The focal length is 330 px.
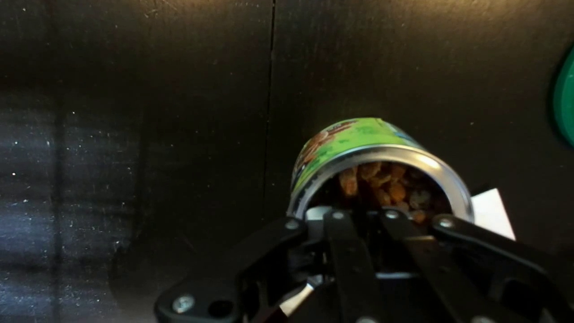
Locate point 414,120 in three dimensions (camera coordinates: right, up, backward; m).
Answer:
(0.073, 0.026, -0.192)

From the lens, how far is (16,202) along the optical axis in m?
0.227

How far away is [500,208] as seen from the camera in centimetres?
20.5

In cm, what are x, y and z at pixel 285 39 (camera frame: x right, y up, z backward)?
(-0.2, 6.9, -18.2)

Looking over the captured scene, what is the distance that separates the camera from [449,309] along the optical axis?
0.074 m

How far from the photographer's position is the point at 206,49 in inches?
7.35

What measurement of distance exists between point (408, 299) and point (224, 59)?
0.508 feet

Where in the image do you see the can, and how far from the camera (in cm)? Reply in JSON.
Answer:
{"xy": [358, 133], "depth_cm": 15.9}

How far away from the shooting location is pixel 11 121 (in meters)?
0.208

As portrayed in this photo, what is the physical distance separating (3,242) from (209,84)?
0.642ft

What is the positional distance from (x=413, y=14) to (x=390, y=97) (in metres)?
0.044

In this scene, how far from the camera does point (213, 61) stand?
7.43 inches

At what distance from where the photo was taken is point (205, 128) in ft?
0.666

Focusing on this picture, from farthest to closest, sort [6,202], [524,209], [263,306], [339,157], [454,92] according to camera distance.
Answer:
1. [6,202]
2. [524,209]
3. [454,92]
4. [339,157]
5. [263,306]

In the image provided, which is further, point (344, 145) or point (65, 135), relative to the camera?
point (65, 135)

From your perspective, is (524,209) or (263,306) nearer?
(263,306)

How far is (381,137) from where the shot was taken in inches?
5.89

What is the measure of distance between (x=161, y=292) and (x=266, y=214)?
106 mm
